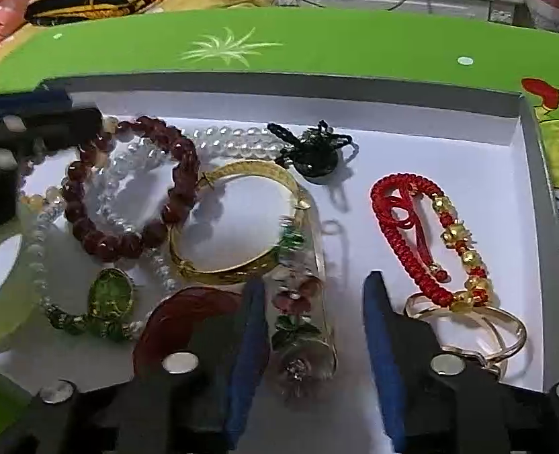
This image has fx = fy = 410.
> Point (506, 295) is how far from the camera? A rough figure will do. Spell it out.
thirteen centimetres
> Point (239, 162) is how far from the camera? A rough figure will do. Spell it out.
nineteen centimetres
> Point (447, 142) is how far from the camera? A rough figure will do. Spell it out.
eighteen centimetres
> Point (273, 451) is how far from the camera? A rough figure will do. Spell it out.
twelve centimetres
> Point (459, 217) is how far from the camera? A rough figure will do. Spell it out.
sixteen centimetres
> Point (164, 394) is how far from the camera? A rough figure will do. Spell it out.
seven centimetres
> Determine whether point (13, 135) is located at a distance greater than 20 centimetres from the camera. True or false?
false
